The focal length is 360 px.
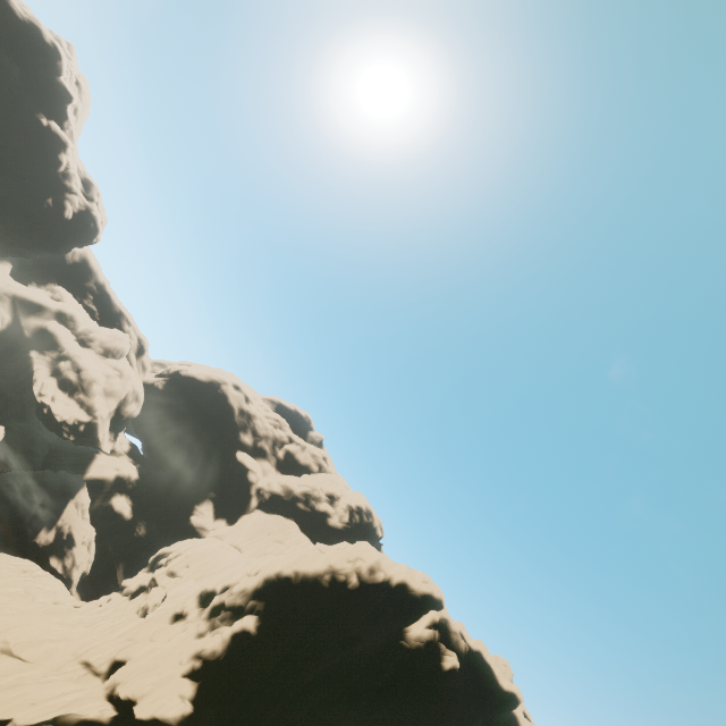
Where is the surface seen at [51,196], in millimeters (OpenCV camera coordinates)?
(-46510, -24822, 54219)

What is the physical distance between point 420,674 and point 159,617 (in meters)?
22.5

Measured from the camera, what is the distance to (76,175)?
58.5m

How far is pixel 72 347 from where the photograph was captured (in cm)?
7494

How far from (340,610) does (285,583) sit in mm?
4953

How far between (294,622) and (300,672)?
3.29 m

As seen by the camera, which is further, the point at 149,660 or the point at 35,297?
the point at 35,297

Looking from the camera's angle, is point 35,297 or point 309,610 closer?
point 309,610

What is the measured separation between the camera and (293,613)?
2830 cm

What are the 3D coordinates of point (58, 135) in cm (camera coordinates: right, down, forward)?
(-4447, -3321, 5300)

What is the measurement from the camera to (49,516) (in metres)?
58.8

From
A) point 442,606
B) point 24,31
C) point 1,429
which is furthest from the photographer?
point 1,429

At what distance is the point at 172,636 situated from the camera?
2997cm

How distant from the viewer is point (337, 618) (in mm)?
29016

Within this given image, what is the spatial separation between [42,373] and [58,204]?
30.6 meters

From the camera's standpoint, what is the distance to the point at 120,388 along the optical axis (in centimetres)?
7656

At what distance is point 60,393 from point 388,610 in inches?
2707

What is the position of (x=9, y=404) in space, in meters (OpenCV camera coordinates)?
(-61.81, 7.24, 63.50)

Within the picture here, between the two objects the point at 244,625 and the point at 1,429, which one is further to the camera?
the point at 1,429

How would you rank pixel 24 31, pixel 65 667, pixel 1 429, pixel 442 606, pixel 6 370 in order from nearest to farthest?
1. pixel 65 667
2. pixel 442 606
3. pixel 24 31
4. pixel 1 429
5. pixel 6 370

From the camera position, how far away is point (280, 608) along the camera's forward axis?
28.3 meters

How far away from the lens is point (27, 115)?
49.1 m

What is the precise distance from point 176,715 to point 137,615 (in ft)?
59.9
